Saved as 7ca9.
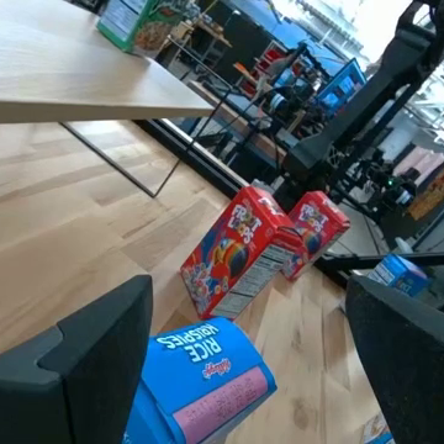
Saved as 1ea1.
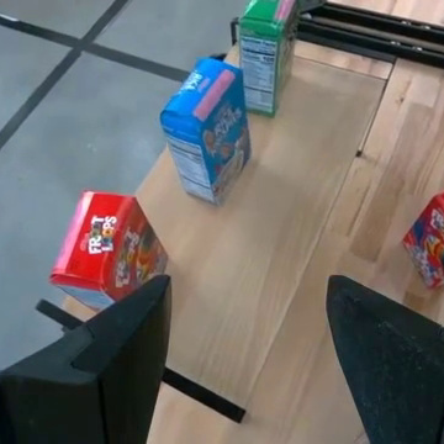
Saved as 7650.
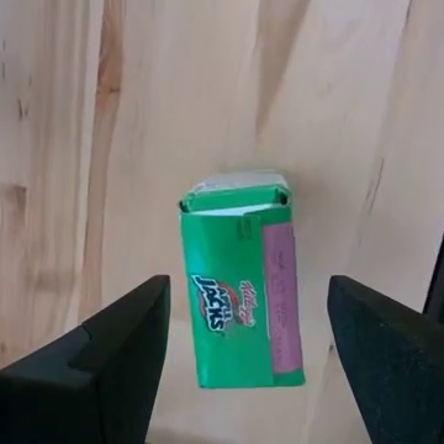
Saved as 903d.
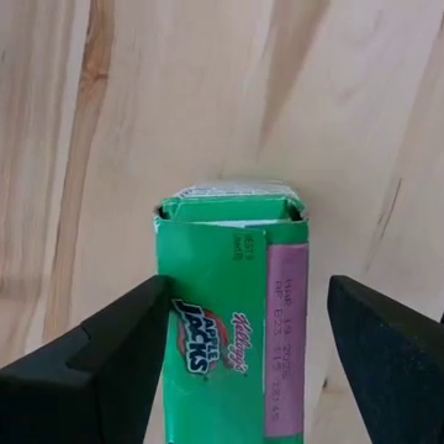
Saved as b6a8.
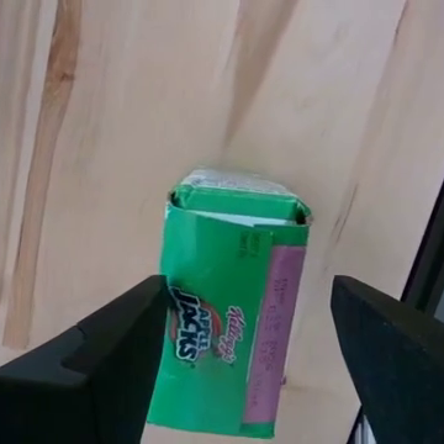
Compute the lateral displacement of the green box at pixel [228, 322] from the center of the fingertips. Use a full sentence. For the fingers to line up with the green box at pixel [228, 322], the hand should shift 0.007 metres left.
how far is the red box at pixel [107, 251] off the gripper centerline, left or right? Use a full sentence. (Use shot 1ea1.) To line the gripper up with the red box at pixel [107, 251], it needs to move 0.085 metres left.
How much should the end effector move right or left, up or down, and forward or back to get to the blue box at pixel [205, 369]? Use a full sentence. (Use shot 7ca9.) The three-part move needed to put the fingertips on the blue box at pixel [205, 369] is 0.015 metres left, 0.043 metres down and 0.022 metres forward.
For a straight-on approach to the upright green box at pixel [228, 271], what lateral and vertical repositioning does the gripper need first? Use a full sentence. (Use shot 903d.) The planar move that aligns the end effector with the upright green box at pixel [228, 271] is 0.007 metres left and 0.010 metres up.
